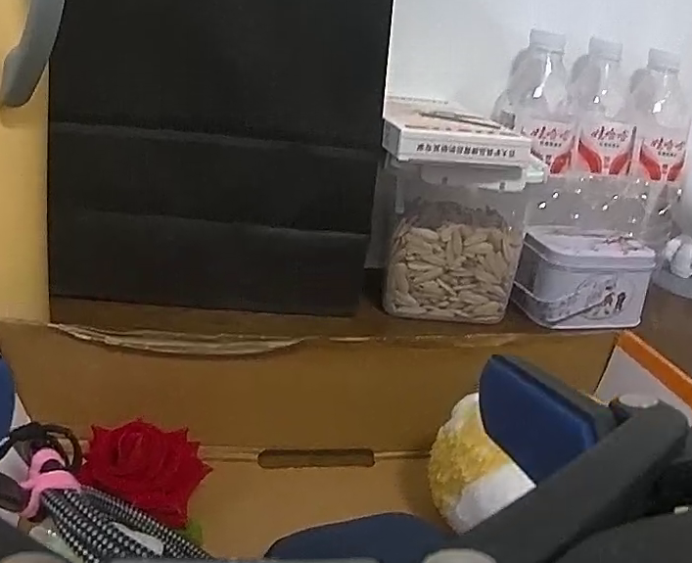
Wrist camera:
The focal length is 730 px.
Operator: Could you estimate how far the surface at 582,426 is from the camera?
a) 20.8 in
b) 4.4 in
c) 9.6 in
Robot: b
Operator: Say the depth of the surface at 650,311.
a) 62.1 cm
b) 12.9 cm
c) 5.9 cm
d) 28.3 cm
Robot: a
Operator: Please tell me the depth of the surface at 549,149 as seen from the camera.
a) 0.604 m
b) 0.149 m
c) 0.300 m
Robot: a
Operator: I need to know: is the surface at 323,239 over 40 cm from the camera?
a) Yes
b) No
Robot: a
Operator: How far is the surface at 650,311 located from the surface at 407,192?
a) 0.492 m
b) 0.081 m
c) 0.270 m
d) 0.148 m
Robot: c
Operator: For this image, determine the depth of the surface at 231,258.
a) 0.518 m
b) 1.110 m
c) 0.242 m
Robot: a
